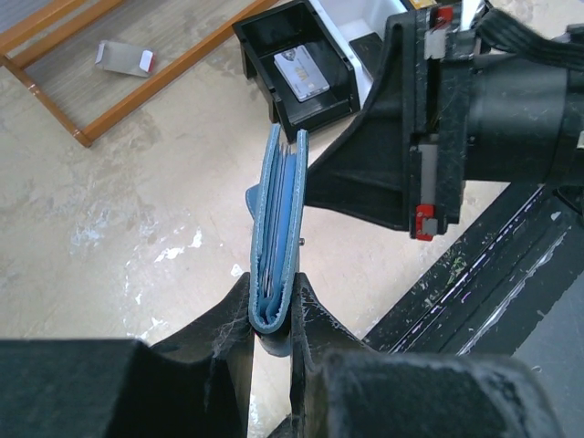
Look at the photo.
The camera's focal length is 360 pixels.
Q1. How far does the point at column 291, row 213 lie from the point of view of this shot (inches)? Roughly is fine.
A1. 5 in.

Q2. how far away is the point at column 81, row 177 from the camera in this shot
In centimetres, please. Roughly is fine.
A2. 51 cm.

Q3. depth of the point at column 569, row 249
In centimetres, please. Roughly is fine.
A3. 50 cm.

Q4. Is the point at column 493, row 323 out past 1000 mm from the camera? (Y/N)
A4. N.

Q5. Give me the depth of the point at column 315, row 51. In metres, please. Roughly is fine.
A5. 0.55 m.

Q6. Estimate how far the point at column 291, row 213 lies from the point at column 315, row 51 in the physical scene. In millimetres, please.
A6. 512 mm.

